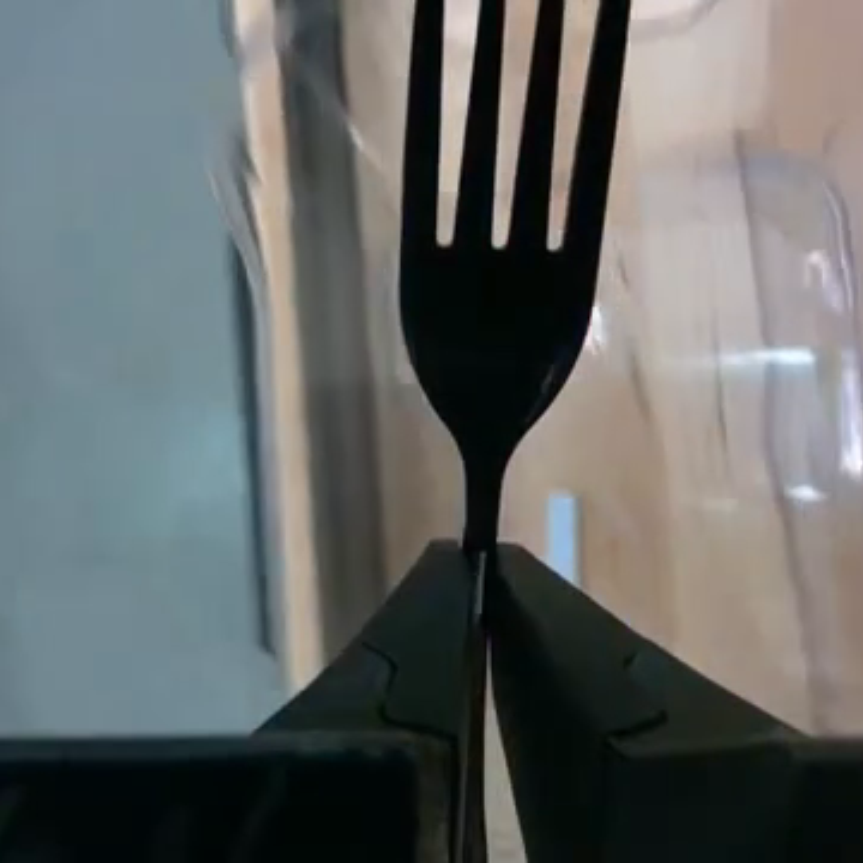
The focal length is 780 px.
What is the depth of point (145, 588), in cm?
127.5
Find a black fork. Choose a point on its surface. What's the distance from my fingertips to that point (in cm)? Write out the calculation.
Where the fingertips would meet: pixel (479, 574), depth ≈ 11.0 cm
Black fork: pixel (502, 264), depth ≈ 9.5 cm
Ahead = object depth − fingertip depth = 9.5 − 11.0 = -1.5 cm
Right of the fingertips ≈ 0.2 cm
Down from the fingertips ≈ -4.0 cm
Distance = √(ahead² + right² + down²) = √((-1.5)² + 0.2² + (-4.0)²) = 4.3 cm
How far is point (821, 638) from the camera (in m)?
0.232
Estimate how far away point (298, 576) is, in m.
0.264
